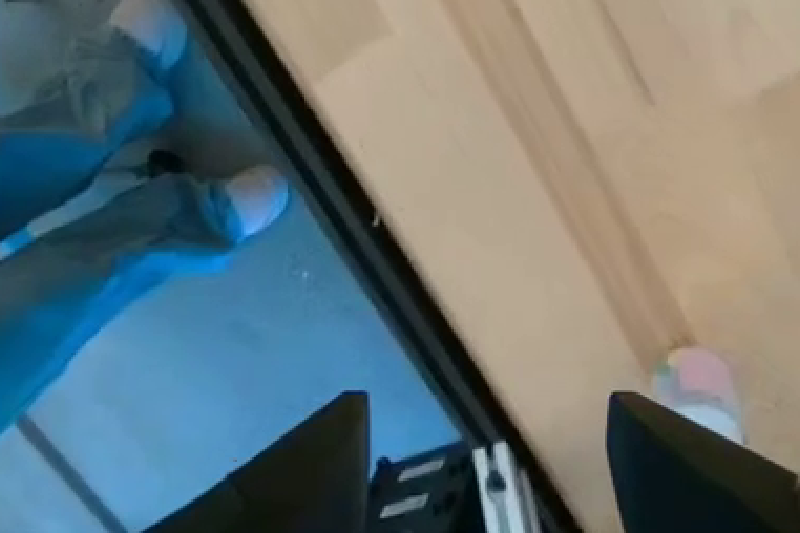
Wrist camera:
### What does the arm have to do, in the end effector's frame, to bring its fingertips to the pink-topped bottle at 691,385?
You'd move 9.5 cm to the right, 7.4 cm down and 15.0 cm forward.

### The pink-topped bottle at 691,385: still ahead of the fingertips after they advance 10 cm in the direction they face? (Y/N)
Y

